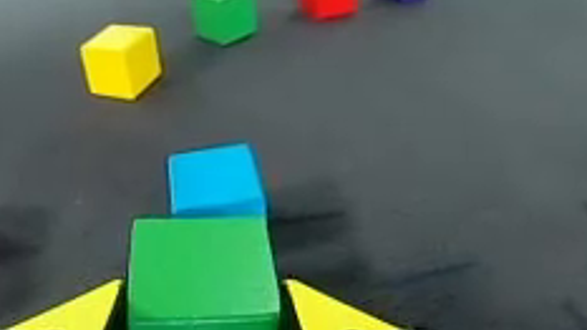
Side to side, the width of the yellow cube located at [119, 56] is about 1.7 in.
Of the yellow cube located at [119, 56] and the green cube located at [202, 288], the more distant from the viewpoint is the yellow cube.
